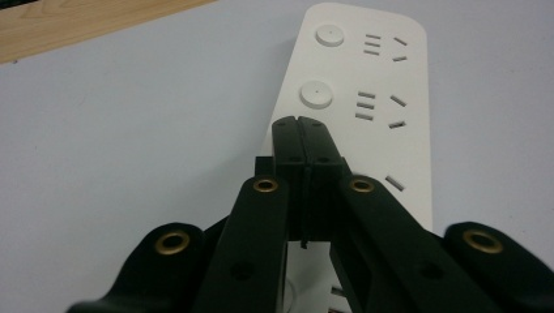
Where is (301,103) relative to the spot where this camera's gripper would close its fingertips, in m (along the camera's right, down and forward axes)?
(0.001, -0.025, 0.014)

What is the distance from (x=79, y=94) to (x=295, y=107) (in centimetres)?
13.2

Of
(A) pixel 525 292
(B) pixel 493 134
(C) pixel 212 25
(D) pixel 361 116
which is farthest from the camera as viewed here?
(C) pixel 212 25

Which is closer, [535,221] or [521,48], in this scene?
[535,221]

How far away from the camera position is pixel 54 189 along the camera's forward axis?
0.136m

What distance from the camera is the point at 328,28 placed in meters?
0.148

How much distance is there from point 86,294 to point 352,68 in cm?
15.2

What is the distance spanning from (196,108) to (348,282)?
4.97 inches

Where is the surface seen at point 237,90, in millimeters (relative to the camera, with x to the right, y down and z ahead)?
(-24, -40, 170)

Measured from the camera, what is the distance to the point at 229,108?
0.163m

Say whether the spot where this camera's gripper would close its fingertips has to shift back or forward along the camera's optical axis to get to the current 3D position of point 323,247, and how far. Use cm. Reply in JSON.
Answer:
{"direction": "back", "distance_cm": 2.7}

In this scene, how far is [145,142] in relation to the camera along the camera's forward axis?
15.1cm

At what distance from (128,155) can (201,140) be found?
3.8 centimetres

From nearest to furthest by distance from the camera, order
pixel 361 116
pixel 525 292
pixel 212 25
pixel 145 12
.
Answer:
pixel 525 292, pixel 361 116, pixel 212 25, pixel 145 12

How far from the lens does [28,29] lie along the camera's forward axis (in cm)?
22.1

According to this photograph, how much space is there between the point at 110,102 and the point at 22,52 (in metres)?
0.110

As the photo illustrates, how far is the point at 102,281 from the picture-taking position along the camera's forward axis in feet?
0.383

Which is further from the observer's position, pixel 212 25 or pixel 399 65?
pixel 212 25

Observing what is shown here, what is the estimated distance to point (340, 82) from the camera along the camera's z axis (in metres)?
0.132

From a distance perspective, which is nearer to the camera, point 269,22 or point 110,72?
point 110,72

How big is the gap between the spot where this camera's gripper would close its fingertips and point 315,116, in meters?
0.023

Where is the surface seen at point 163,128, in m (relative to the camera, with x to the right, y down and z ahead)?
(-0.062, -0.016, 0.155)

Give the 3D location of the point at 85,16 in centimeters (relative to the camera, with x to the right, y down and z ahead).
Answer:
(-15.6, -11.5, 22.9)

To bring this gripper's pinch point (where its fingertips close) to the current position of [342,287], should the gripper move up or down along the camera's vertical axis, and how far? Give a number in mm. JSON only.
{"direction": "down", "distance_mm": 33}

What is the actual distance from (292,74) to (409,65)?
0.059 meters

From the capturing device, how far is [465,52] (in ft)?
0.651

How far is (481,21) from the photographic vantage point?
218mm
